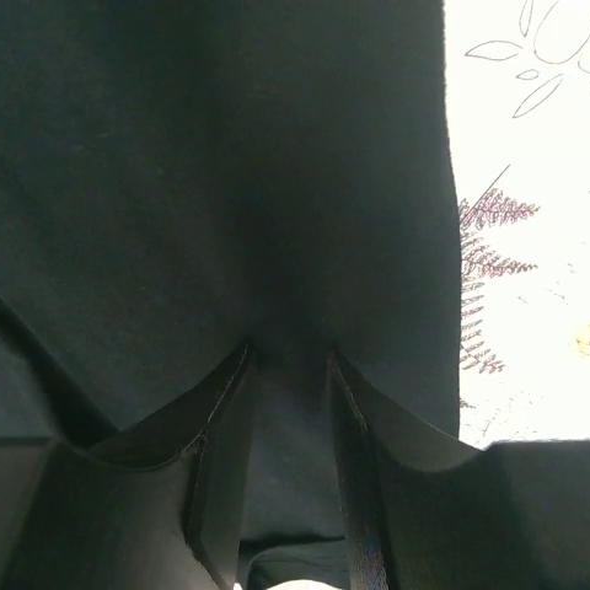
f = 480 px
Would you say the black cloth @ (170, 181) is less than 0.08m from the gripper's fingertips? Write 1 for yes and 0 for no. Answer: 1
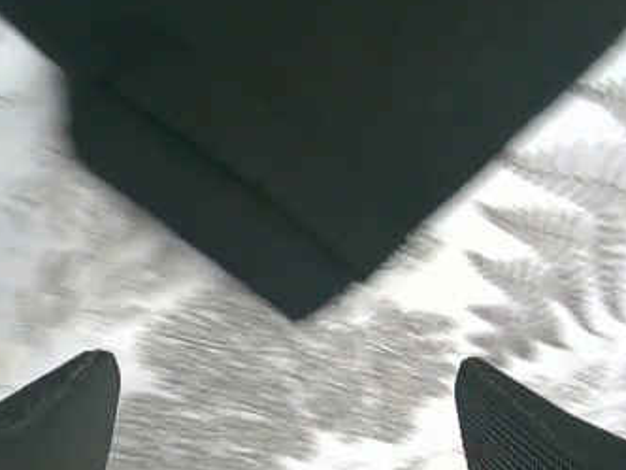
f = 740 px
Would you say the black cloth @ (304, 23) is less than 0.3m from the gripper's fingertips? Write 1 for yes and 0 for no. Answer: 1
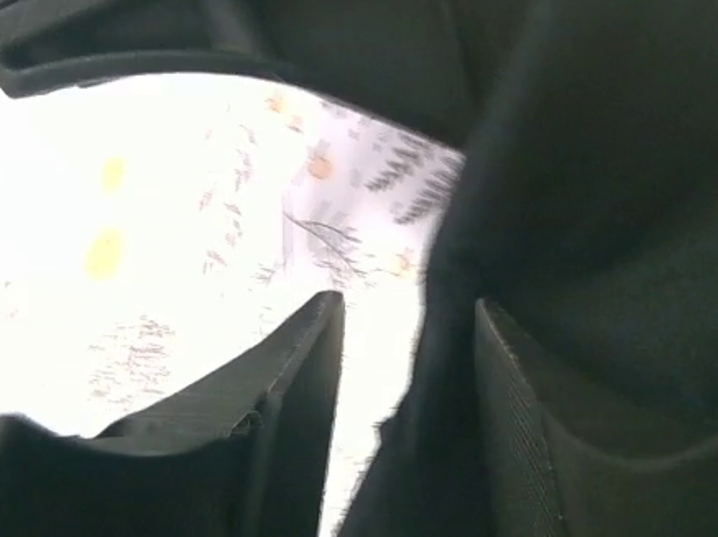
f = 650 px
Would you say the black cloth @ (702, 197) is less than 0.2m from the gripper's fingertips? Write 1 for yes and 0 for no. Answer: 1
